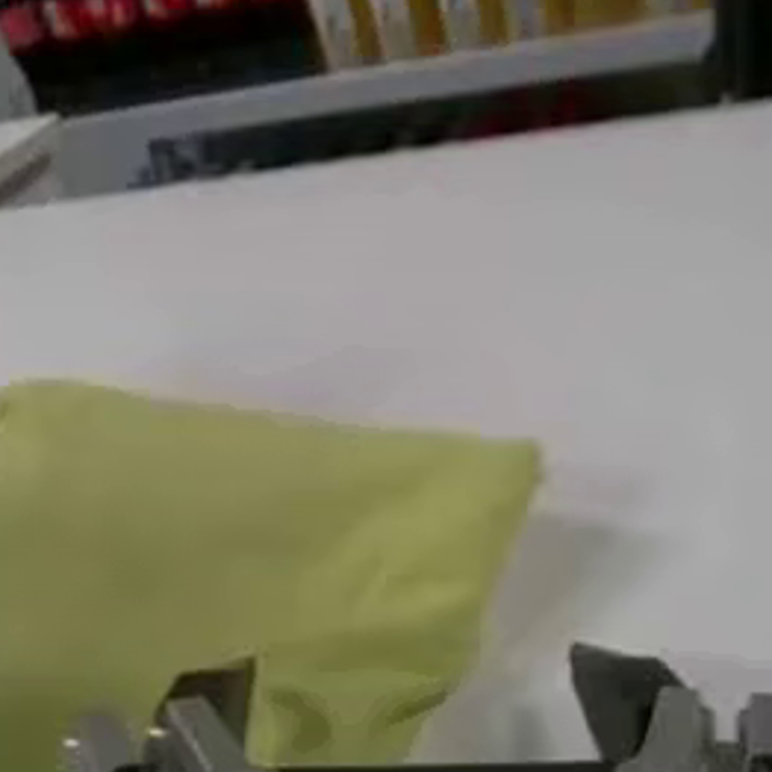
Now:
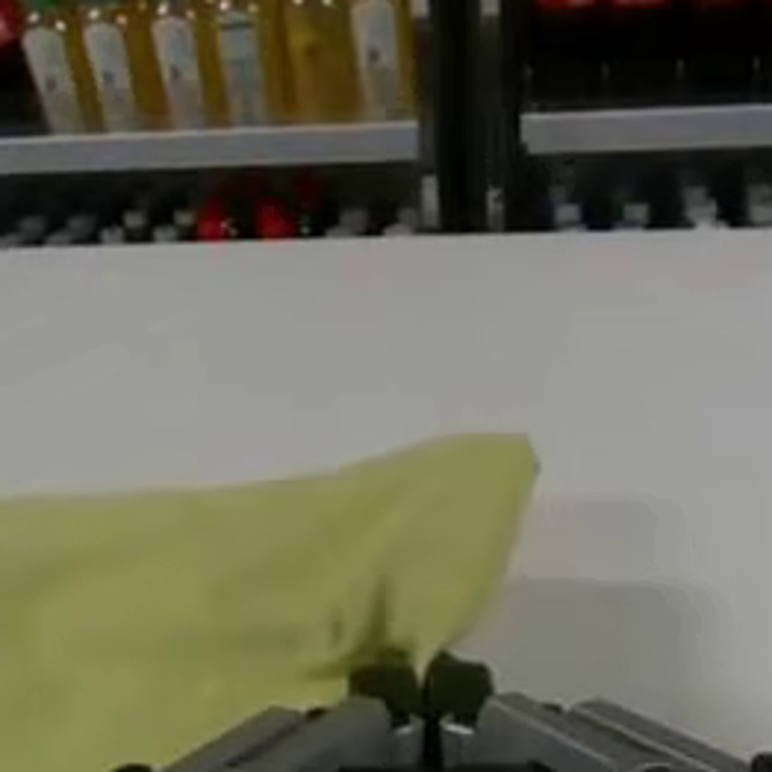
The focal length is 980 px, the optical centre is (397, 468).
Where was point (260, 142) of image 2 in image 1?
[538, 56]
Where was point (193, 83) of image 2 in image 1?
[469, 5]
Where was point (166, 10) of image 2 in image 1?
out of view
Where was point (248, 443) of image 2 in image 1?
[697, 293]
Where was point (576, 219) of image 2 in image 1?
out of view
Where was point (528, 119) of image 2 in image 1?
out of view
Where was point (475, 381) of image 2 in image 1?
out of view
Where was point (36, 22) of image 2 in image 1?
out of view
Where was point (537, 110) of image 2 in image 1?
out of view
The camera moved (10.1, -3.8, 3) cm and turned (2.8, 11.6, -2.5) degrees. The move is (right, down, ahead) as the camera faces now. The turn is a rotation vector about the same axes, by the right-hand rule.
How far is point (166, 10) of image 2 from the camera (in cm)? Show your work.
Same point in image 1: out of view, so can't triangulate
Depth ~ 99.8 cm
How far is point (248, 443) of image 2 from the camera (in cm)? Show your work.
Same point in image 1: (697, 293)
Lens distortion: small
Corrected for the turn = (697, 293) rotated by (-2.8, -11.6, 2.5) degrees = (495, 357)
Shift in x = 495 - 248 = 247 px
Pixels from centre = 495 - 397 = 98 px
Depth = (focal length * move right - pixels from centre * move ahead) / shift = (980 * 10.1 - 98 * 3) / 247 = (9898 - 294) / 247 = 9604 / 247 = 38.9 cm
